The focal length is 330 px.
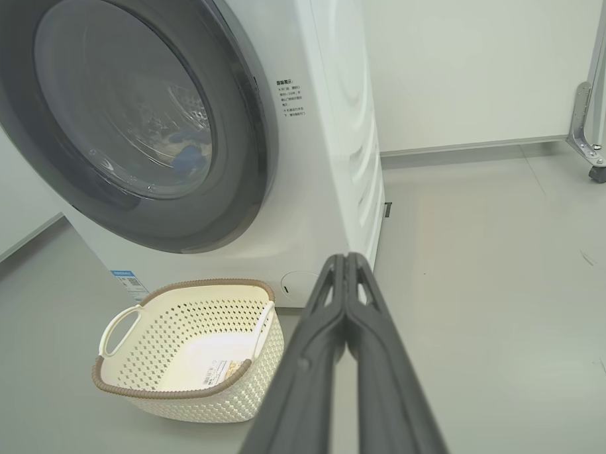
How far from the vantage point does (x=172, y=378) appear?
691 mm

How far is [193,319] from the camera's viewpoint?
730mm

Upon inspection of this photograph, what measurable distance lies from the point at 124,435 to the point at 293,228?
47.8 centimetres

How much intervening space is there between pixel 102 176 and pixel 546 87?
3.724 ft

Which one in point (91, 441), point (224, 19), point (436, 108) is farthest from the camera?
point (436, 108)

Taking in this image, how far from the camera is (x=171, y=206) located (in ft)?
1.951

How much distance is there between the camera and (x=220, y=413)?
509 millimetres

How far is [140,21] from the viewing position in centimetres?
43.2

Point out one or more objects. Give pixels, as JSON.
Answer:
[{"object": "basket", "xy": [190, 387]}]

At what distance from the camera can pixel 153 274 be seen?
2.556ft

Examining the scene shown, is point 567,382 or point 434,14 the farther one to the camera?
point 434,14

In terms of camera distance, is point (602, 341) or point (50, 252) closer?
point (602, 341)

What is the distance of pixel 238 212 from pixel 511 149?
102.6cm

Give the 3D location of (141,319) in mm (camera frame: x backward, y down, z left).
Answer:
(-675, 176, 303)

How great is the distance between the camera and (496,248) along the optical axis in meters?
0.727

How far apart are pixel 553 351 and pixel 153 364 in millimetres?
727

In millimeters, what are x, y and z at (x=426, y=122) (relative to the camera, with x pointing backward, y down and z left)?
(-1040, -345, -403)

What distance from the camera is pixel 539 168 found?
0.942 m
